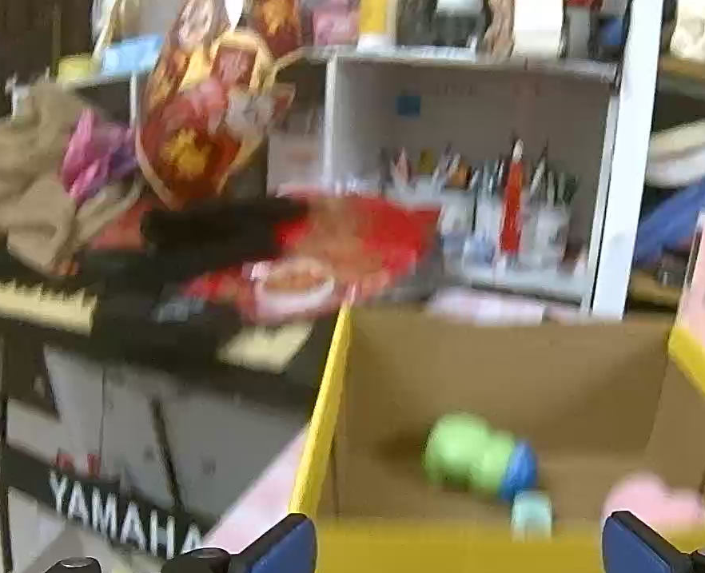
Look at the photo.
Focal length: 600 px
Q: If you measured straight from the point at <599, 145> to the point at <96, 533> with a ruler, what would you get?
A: 109.6 centimetres
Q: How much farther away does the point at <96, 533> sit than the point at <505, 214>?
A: 24.5 centimetres
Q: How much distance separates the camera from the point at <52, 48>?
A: 135.5 centimetres
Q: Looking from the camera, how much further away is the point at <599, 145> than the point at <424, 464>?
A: 47.0 centimetres
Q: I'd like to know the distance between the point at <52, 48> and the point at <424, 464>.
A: 149.3 centimetres
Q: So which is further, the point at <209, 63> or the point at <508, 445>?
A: the point at <209, 63>
